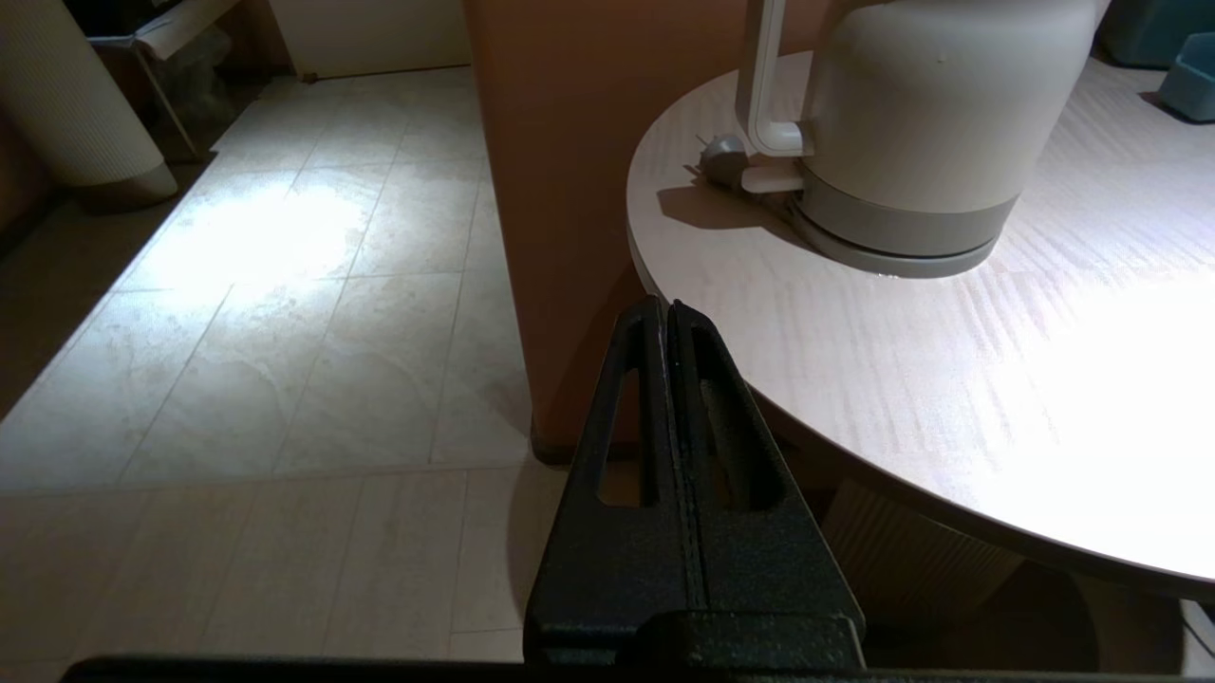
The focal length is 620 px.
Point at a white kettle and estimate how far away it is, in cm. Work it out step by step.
Position in the image: (943, 74)
Edge pixels: (749, 138), (1047, 138)
Size in the image = 1047 - 749 = 298 px
Real size ≈ 16.6 cm
Depth = focal length × real size / size in the image = 620 × 16.6 / 298 = 34.5 cm
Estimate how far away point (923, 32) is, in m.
0.314
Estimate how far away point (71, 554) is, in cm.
115.9
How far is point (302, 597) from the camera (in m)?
1.073
